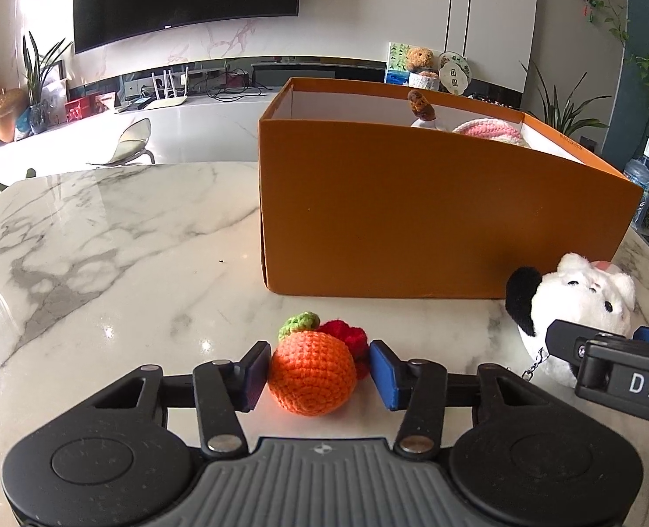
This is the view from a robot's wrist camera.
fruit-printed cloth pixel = not visible
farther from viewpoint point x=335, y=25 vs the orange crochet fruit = point x=335, y=25
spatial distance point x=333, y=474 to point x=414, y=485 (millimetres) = 16
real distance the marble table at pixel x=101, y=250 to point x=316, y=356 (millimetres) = 242
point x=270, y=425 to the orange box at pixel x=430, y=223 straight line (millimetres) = 144
